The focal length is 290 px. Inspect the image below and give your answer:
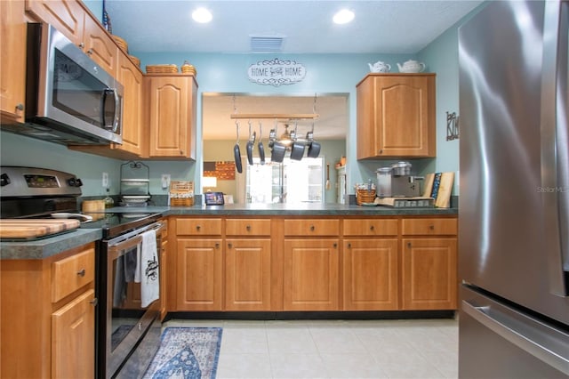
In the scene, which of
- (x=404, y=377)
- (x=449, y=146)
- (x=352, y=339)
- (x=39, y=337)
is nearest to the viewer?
(x=39, y=337)

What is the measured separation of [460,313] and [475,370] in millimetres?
186

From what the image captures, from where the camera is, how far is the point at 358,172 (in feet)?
9.80

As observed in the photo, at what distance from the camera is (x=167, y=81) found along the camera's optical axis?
257 centimetres

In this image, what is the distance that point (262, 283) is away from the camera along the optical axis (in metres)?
2.29

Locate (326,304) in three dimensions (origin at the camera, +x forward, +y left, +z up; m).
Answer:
(2.29, -0.33, -0.91)

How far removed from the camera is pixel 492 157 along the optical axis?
0.89 metres

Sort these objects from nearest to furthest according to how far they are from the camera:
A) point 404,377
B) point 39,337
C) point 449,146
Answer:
point 39,337 < point 404,377 < point 449,146

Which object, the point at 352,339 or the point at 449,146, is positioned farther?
the point at 449,146

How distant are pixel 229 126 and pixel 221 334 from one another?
4575 millimetres

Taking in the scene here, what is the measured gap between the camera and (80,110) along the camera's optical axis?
1488 millimetres

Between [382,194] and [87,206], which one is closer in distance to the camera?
[87,206]

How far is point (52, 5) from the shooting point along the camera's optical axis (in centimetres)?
133

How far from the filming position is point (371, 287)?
7.54ft

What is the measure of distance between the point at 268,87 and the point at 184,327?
2268mm

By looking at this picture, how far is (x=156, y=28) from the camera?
2430mm

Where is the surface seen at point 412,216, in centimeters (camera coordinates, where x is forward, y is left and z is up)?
(231, -103, -22)

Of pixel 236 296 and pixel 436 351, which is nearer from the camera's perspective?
pixel 436 351

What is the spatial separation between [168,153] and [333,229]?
5.20 feet

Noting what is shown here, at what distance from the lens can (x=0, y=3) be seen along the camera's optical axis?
1.07 m

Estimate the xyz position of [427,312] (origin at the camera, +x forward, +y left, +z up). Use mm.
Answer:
(2373, -1170, -1010)

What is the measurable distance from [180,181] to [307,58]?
5.81 ft

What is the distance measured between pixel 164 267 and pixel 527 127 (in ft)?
7.32
